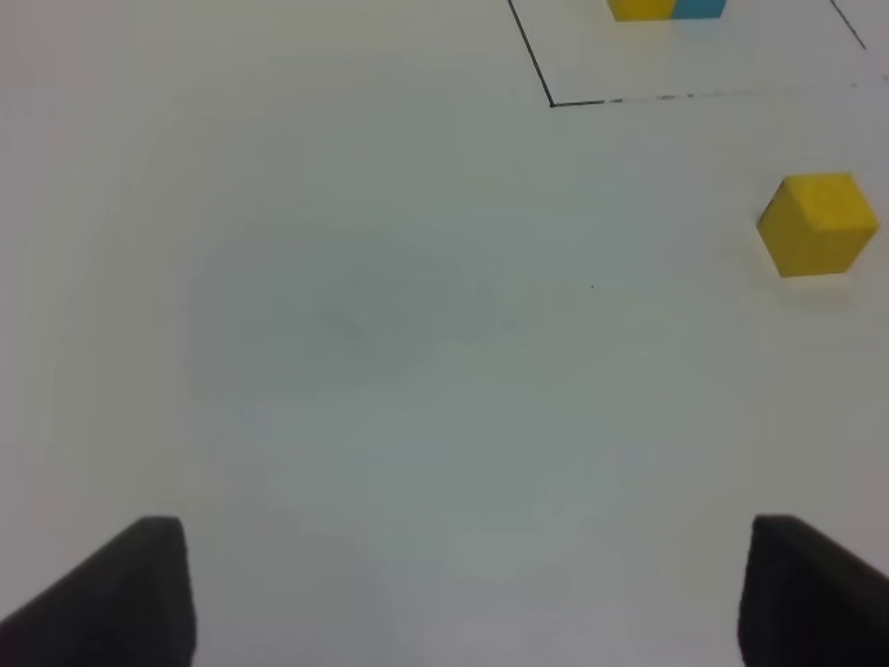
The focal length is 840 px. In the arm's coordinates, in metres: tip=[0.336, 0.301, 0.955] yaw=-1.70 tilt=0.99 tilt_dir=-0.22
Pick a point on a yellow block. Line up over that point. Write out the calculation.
Yellow block: at (820, 221)
Spot straight below the gripper: below the image
Gap right in the image ≈ 0.214 m
Gap up in the image ≈ 0.245 m
Image right, in the arm's axes = (cos(yaw), sin(yaw)) = (cos(-1.70), sin(-1.70)) = (-0.129, -0.992)
Image up, in the arm's axes = (-sin(yaw), cos(yaw)) = (0.992, -0.129)
Move = gap right · image right + gap up · image up = 0.214 · (-0.129, -0.992) + 0.245 · (0.992, -0.129) = (0.215, -0.244) m
New position = tip + move = (0.336, 0.301) + (0.215, -0.244) = (0.551, 0.057) m
Distance to move = √(0.215² + (-0.244)²) = 0.325 m
Lined up already (within 0.02 m)? 0.325 ≥ 0.02, so no
